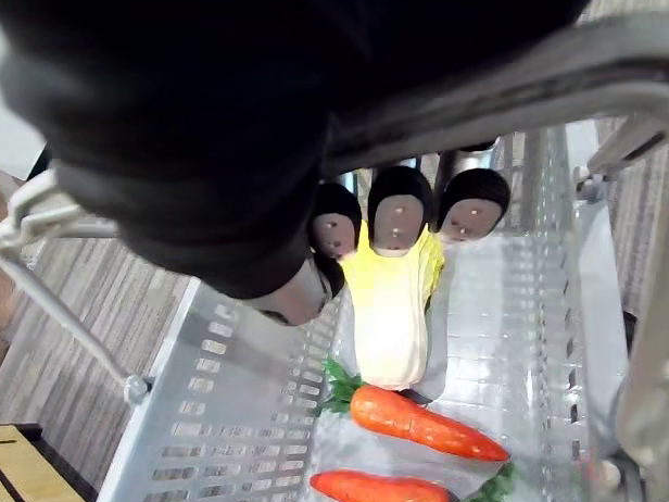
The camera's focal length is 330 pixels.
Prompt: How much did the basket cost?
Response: The photo can't show its price.

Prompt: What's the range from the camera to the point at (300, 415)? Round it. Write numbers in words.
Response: Thirty-one centimetres.

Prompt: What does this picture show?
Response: A dark robotic hand reaches over a pale cabbage-like vegetable in a grey plastic basket that also holds orange-red carrots with green tops.

